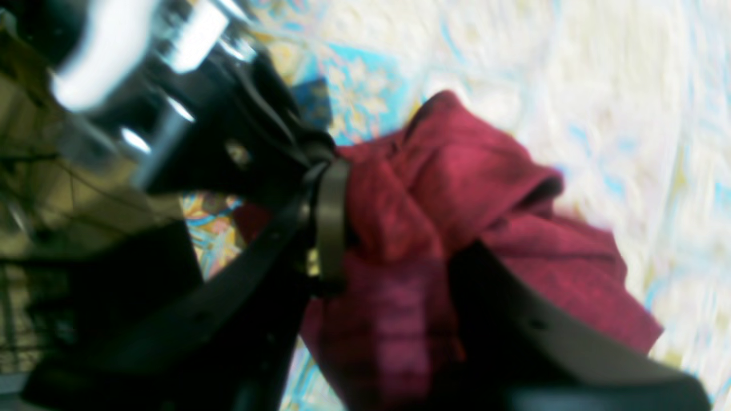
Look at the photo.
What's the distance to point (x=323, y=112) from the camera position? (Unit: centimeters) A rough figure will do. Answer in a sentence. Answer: Along the camera's viewing axis, point (x=323, y=112) is 24 cm out.
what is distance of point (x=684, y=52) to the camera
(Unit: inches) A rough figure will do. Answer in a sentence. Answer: From the lens, point (x=684, y=52) is about 8 in away.
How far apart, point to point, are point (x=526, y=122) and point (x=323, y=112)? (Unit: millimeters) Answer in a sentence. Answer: distance from point (x=526, y=122) to point (x=323, y=112) is roughly 146 mm
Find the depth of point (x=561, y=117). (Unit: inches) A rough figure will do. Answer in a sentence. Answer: In this image, the depth of point (x=561, y=117) is roughly 8 in.
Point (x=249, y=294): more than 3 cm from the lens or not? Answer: Yes.
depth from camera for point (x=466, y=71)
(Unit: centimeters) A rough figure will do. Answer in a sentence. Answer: The distance from the camera to point (x=466, y=71) is 23 cm.
